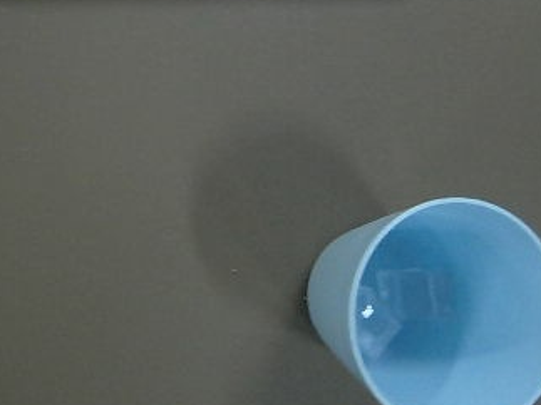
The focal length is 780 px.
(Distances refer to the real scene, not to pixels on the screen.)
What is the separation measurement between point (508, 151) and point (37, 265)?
215 mm

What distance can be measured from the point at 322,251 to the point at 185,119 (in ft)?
0.270

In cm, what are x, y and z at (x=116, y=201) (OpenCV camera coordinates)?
(-6.4, 0.0, 32.2)

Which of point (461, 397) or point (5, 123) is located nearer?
point (461, 397)

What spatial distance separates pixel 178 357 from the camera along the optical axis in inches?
12.83

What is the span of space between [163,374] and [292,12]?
165 millimetres

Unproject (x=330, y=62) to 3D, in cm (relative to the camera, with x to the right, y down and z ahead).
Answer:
(2.7, -6.2, 34.7)

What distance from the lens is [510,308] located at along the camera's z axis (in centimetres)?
29.7

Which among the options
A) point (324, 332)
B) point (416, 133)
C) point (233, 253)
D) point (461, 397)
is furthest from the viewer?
point (416, 133)

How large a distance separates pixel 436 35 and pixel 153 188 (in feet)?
0.484

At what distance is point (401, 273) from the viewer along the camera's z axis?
1.119ft

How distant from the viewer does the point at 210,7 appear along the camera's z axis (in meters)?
0.335

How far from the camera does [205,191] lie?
33.1 cm

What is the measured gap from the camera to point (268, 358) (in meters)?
0.335

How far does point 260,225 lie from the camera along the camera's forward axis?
13.25 inches

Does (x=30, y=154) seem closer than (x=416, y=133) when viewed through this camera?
Yes

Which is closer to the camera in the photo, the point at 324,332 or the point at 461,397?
the point at 461,397

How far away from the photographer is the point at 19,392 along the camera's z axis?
310mm

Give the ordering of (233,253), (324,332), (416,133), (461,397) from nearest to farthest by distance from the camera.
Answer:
1. (461,397)
2. (324,332)
3. (233,253)
4. (416,133)

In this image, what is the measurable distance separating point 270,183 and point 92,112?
82 millimetres

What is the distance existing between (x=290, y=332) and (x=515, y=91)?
0.499ft

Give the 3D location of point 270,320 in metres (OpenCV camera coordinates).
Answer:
(0.000, 0.050, 0.336)

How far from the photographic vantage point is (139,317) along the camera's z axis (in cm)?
32.3
